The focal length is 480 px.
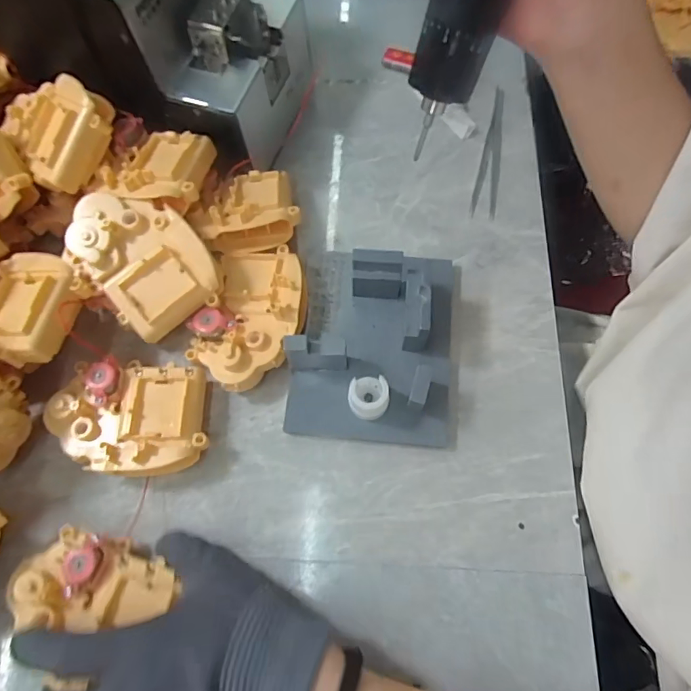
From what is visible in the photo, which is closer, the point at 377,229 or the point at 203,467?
the point at 203,467

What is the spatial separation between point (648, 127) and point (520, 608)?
0.280 meters

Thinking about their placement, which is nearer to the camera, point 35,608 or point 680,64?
point 35,608

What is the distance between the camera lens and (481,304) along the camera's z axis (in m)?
0.352

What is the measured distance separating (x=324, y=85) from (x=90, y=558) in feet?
1.350

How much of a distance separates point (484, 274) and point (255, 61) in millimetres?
223

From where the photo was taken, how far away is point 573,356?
0.375 m

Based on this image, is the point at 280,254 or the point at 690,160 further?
the point at 280,254

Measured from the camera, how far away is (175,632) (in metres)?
0.241

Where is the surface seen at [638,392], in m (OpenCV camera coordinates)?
(0.177, 0.028, 0.288)

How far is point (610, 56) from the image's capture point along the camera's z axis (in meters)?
0.225

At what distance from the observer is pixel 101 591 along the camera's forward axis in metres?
0.270

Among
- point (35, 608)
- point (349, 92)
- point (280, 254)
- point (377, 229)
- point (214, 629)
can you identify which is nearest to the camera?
point (214, 629)

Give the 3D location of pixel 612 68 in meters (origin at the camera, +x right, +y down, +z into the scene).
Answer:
(0.129, -0.134, 0.230)

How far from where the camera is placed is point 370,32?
0.459m

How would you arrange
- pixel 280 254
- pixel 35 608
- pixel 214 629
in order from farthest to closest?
pixel 280 254, pixel 35 608, pixel 214 629

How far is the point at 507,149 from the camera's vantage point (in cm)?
39.5

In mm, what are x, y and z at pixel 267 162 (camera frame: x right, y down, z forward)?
(-66, -155, 405)

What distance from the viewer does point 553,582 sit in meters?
0.287

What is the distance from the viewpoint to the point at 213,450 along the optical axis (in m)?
0.324

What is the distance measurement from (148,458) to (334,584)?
137 millimetres

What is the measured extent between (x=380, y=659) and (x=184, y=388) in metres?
0.202

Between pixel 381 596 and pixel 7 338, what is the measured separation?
0.885 ft
